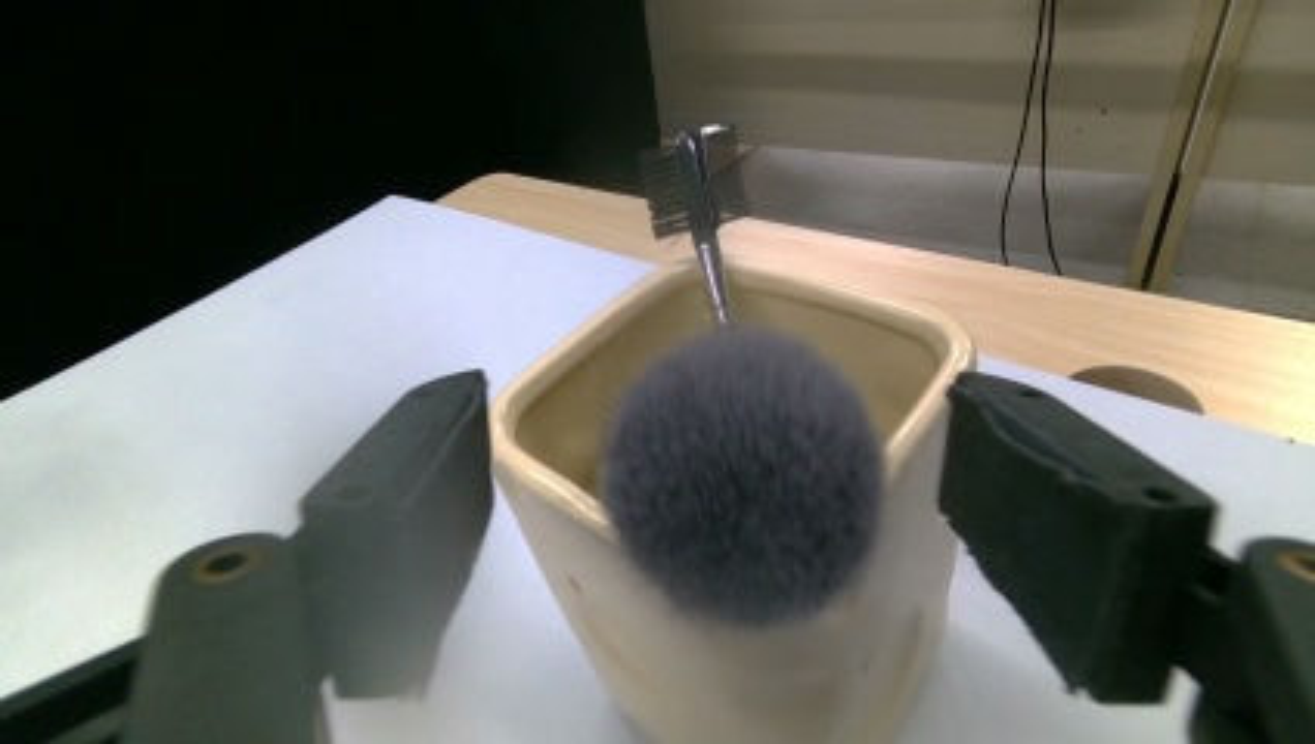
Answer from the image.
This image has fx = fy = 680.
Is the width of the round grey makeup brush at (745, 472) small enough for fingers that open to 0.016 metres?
nope
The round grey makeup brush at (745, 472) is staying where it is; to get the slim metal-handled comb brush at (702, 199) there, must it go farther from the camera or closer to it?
closer
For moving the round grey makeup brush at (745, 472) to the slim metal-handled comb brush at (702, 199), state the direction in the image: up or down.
up
